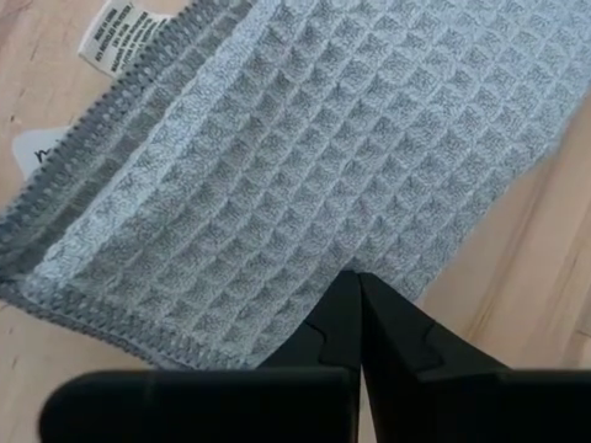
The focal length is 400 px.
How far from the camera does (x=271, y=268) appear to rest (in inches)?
4.11

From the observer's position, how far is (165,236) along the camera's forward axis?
10.1 centimetres

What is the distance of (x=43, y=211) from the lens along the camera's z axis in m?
0.10

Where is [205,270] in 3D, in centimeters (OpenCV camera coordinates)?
(-2.3, 1.3, 10.4)

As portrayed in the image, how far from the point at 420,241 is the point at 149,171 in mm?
70

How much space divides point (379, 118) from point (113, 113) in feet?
0.21

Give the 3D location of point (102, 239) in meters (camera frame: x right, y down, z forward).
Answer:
(-0.046, 0.004, 0.099)

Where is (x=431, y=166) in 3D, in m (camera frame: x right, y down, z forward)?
(0.036, -0.015, 0.104)

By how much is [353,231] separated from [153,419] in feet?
0.24

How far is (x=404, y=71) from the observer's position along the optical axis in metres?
0.10

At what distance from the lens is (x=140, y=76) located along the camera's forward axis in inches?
3.76

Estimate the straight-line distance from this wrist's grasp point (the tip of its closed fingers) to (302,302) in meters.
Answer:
0.02

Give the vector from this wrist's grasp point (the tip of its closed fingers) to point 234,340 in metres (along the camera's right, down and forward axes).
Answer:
(-0.033, 0.011, -0.003)

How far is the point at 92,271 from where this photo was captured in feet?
0.33

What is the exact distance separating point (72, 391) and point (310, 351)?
3.6 centimetres

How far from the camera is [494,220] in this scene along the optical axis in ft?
0.33

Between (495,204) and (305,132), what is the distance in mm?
54

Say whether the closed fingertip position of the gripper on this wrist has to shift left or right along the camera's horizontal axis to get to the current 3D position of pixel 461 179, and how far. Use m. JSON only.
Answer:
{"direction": "right", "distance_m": 0.027}

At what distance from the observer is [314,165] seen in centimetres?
10.3

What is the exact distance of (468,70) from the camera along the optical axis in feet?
0.35

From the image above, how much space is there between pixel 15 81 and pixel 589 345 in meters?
0.15
